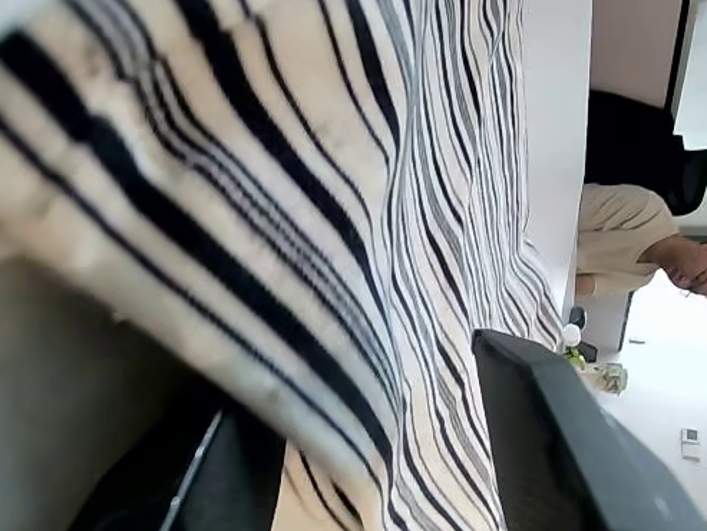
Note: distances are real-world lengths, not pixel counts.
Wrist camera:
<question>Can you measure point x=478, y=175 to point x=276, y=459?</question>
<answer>14.4 cm</answer>
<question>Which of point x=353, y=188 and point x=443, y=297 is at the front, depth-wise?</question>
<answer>Point x=353, y=188</answer>
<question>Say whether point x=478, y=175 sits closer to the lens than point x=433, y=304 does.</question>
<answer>No</answer>
